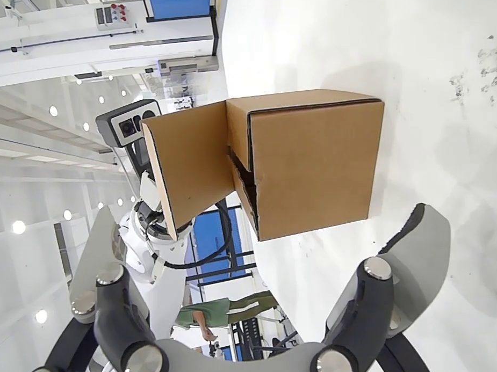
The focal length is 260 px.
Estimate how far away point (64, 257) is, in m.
4.35
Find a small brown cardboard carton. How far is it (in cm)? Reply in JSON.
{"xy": [296, 155], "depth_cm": 14.6}
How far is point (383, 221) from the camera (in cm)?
16.7
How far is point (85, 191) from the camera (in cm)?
509.4
